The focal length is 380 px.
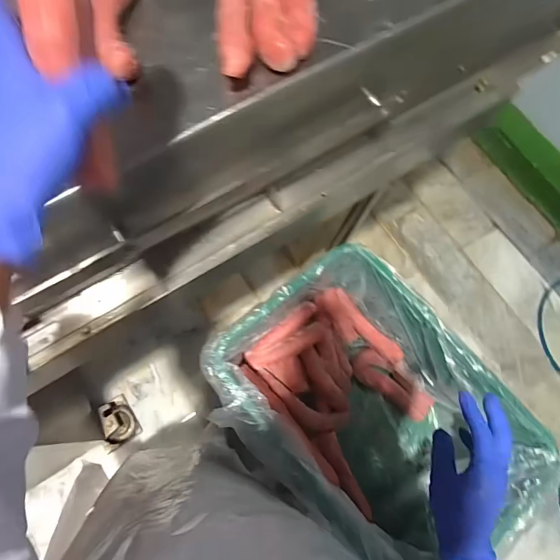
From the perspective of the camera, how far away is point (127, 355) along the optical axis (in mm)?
1312

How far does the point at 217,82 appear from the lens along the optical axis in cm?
43.4

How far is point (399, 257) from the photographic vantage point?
1.522 meters

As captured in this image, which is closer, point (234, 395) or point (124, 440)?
point (234, 395)

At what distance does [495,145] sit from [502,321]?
75.4 centimetres

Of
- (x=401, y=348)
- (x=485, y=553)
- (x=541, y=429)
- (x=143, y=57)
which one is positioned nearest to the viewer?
(x=485, y=553)

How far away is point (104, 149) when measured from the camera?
41.9 centimetres

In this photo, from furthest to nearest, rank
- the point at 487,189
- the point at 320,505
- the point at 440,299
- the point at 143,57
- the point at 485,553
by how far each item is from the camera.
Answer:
the point at 487,189 > the point at 440,299 > the point at 320,505 > the point at 143,57 > the point at 485,553

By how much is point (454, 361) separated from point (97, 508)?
0.623 m

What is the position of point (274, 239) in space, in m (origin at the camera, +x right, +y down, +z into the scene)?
(-0.022, -0.146, 1.432)

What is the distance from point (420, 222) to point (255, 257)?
2.182ft

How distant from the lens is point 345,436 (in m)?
0.833

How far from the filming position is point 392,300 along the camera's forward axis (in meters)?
0.741

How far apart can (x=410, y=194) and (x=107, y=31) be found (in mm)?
1465

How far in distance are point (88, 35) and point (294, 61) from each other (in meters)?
0.252

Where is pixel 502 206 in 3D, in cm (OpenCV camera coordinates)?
(96.1, -31.1, 171.8)

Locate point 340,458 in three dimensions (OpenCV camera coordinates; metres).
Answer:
(0.121, 0.359, 0.756)

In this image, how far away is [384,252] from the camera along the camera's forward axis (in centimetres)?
154.6

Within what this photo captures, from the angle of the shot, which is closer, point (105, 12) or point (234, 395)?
point (105, 12)

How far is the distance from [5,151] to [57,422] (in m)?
1.001

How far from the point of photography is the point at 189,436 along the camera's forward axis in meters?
1.253

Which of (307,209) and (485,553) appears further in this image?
(307,209)

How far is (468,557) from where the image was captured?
36.9 centimetres
